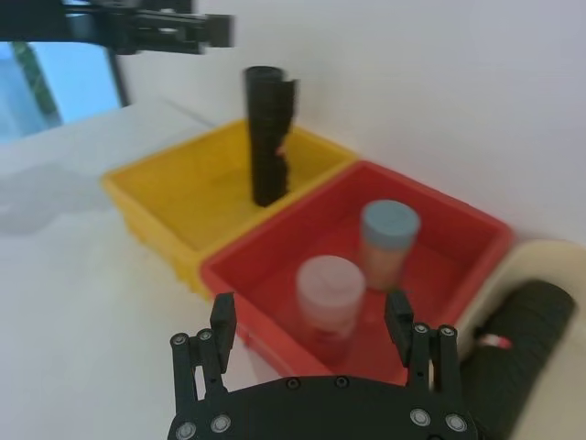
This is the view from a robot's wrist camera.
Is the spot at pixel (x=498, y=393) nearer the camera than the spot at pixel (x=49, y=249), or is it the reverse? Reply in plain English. Going with the spot at pixel (x=498, y=393).
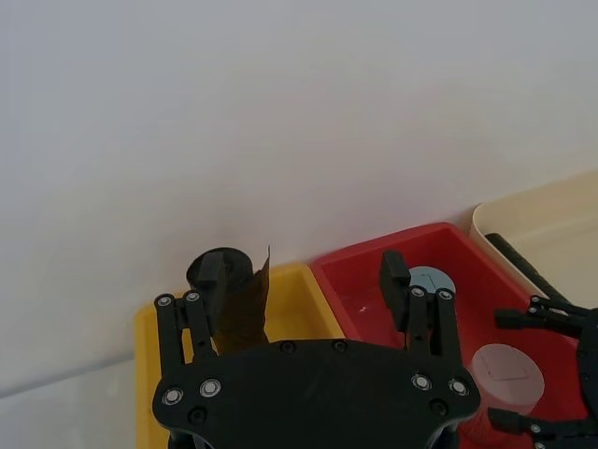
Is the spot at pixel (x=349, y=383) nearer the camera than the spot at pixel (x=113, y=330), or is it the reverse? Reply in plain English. Going with the spot at pixel (x=349, y=383).
